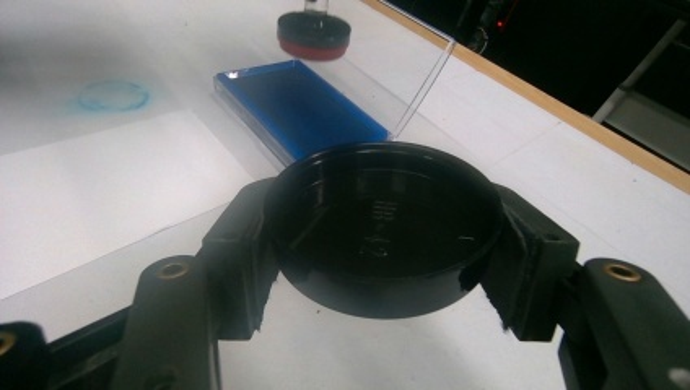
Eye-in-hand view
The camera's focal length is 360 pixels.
- So how far away from us is the round black cap at 383,203 in this picture?
- 124mm
- Does the point at 550,112 or the point at 487,205 sit farther from the camera?
- the point at 550,112
- I'd like to know how much farther the point at 266,56 is than the point at 425,337 from where the camera is.
- 183mm
- please estimate depth for the point at 129,47
- 331mm
